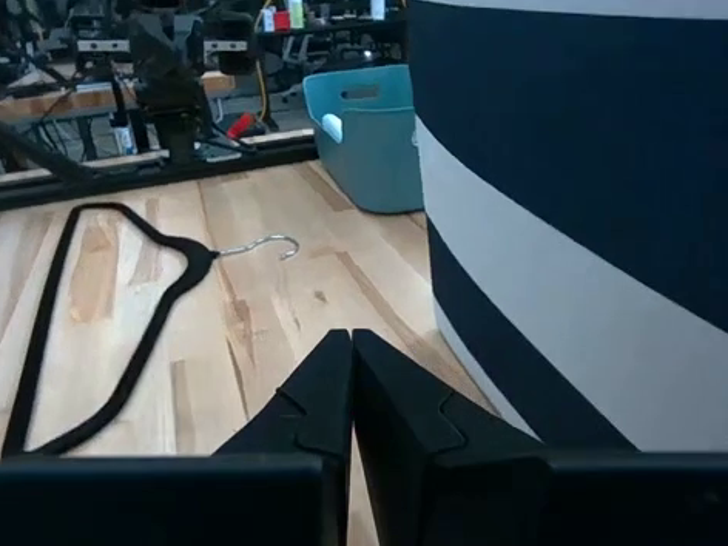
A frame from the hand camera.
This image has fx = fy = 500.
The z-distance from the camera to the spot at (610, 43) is 5 in.
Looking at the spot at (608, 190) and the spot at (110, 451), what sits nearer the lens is the spot at (608, 190).
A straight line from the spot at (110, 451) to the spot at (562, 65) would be 12 in long.
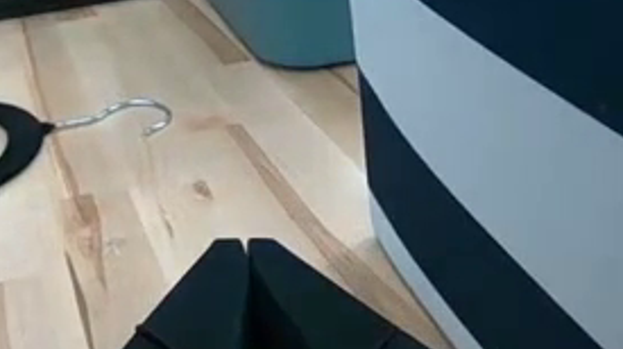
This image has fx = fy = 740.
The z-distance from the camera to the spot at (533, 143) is 8 in.
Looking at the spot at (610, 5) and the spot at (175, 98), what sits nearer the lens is the spot at (610, 5).
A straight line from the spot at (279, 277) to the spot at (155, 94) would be 18 in long.
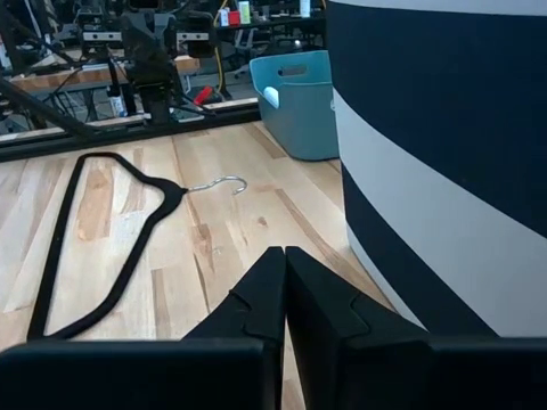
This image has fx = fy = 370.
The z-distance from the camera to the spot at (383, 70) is 8 in.
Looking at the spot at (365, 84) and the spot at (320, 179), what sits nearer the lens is the spot at (365, 84).
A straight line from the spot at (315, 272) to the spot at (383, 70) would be 6 in long.
